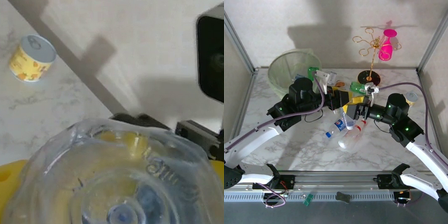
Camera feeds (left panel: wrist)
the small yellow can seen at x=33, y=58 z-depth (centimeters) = 60.1
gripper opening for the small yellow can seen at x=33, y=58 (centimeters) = 6.8
